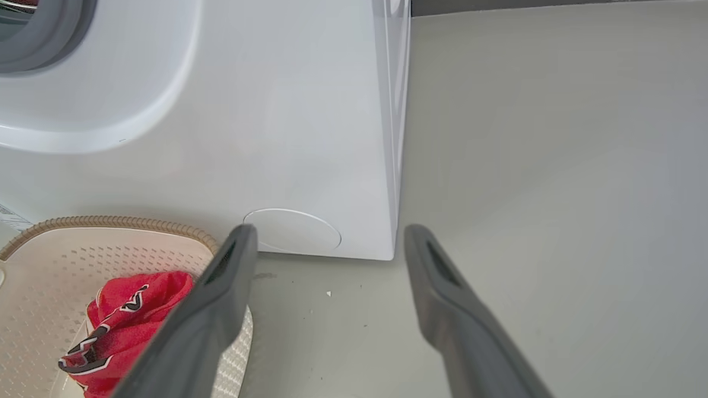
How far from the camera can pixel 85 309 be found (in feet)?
1.604

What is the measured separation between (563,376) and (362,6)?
414mm

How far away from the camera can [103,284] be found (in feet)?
1.639

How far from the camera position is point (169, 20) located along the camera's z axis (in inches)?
9.46

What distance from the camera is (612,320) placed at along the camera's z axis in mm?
428

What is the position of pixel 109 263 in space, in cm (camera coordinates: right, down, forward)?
(-32.5, 8.5, 46.5)

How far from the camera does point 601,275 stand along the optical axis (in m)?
0.459

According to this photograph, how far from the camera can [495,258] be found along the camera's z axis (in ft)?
1.601

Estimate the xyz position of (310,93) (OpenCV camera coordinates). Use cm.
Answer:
(-3.0, -7.3, 25.8)

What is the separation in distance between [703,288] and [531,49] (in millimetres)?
469

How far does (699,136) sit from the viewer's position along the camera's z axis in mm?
551

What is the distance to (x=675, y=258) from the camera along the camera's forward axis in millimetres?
458

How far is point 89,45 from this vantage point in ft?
0.873

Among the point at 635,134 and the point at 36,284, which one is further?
the point at 635,134

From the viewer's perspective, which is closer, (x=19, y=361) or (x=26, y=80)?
(x=26, y=80)

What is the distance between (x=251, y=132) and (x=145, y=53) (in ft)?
0.310

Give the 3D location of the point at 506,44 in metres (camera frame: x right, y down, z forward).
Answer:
(0.282, -0.290, 0.728)

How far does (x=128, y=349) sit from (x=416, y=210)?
1.301 ft

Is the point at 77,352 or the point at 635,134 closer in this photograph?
the point at 77,352

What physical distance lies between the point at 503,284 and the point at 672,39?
1.851 ft

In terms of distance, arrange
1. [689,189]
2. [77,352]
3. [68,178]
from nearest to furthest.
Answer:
1. [77,352]
2. [68,178]
3. [689,189]

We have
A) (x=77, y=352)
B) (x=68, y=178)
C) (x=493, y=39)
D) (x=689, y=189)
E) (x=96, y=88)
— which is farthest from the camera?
(x=493, y=39)

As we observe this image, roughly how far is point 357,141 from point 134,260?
349 millimetres
